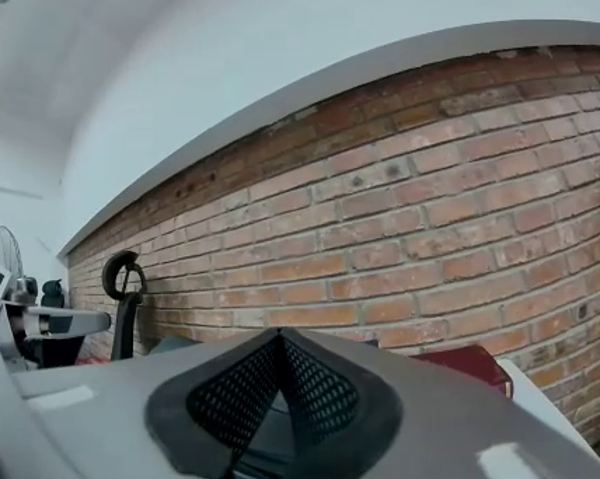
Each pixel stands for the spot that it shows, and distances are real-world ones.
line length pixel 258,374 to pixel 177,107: 77.2 centimeters
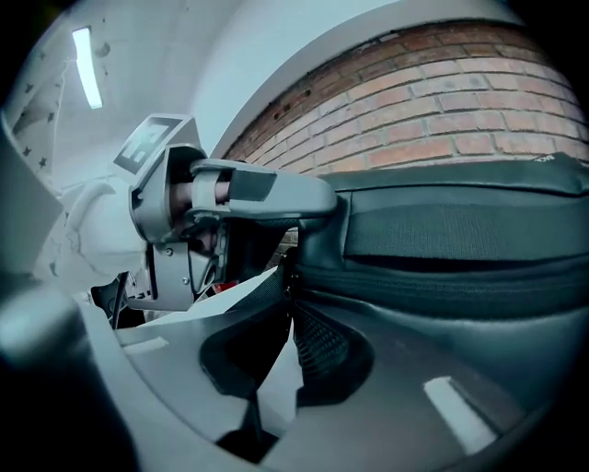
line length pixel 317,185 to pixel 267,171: 3.5 centimeters
